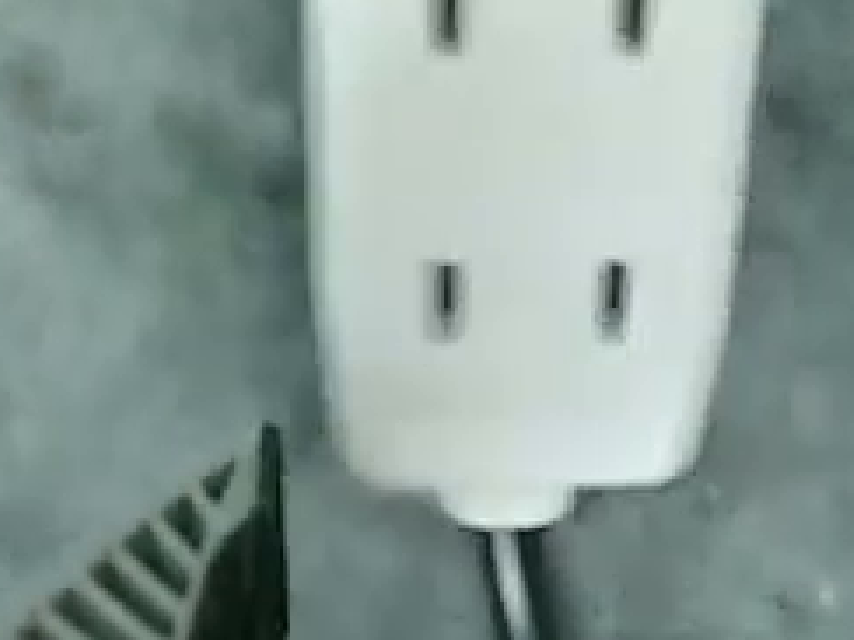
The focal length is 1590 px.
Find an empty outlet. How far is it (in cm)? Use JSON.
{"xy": [530, 145], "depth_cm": 10.3}
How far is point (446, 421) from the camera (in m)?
0.114
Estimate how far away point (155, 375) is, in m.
0.131
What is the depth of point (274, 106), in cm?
11.8
